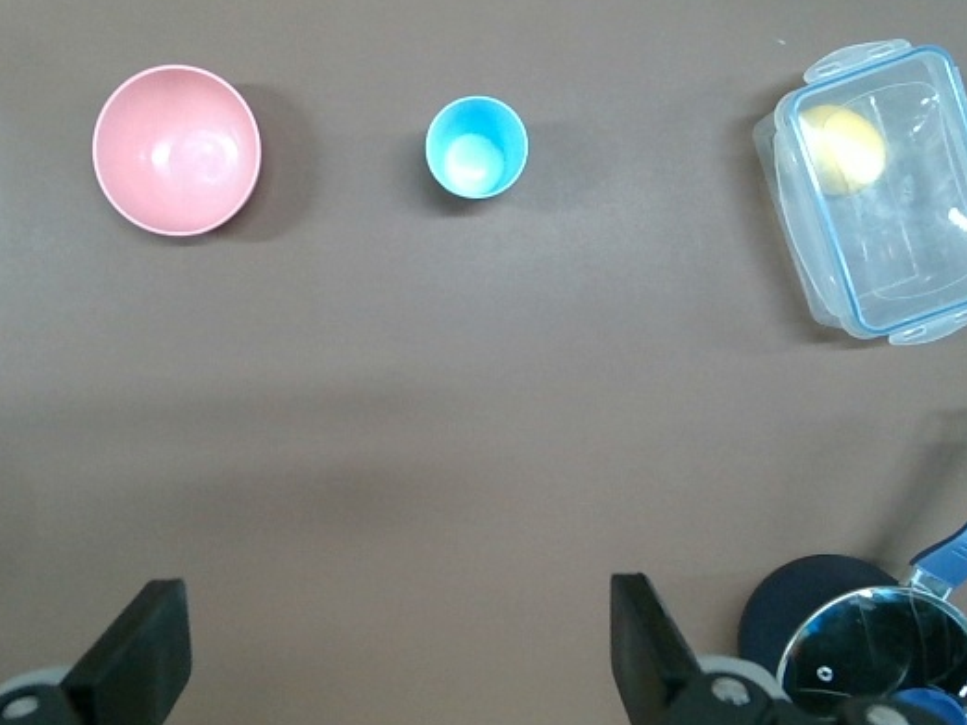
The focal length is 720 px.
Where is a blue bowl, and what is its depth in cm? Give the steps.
Position in the image: (475, 145)
Edges: (426, 147), (527, 147)
Size in the image = 527 − 426 = 101 px
Real size ≈ 8.0 cm
Distance = focal length × real size / size in the image = 720 × 8.0 / 101 = 57.0 cm
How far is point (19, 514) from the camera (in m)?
0.638
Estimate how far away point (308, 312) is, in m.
0.625
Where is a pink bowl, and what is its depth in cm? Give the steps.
Position in the image: (175, 149)
Edges: (176, 65), (176, 234)
Size in the image = 234 − 65 = 169 px
Real size ≈ 13.5 cm
Distance = focal length × real size / size in the image = 720 × 13.5 / 169 = 57.5 cm
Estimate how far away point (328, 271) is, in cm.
62.3
